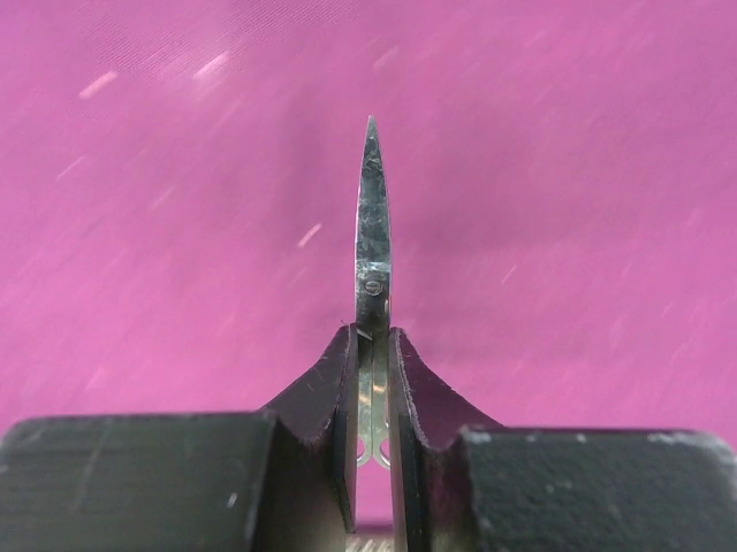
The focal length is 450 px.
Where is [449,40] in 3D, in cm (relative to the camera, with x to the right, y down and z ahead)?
(2.3, -7.7, 14.2)

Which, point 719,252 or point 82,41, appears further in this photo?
point 719,252

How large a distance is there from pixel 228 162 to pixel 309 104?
38 mm

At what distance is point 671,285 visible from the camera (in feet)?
0.59

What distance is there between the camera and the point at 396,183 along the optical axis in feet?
0.55

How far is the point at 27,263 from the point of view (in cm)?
19.5

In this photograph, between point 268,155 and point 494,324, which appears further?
point 494,324

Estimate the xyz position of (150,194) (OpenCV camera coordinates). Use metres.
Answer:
(-0.088, -0.034, 0.175)

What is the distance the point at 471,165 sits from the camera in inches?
6.36

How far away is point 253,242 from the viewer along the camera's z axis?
182 millimetres

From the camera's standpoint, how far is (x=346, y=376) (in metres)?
0.10

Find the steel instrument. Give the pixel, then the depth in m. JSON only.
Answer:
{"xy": [371, 230], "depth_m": 0.132}

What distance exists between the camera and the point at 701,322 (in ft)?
0.62

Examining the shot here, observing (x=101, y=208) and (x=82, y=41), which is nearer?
(x=82, y=41)

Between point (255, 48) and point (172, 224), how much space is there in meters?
0.08

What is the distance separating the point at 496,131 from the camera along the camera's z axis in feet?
0.51

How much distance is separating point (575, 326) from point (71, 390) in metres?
0.25

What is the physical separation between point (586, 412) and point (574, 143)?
0.431ft
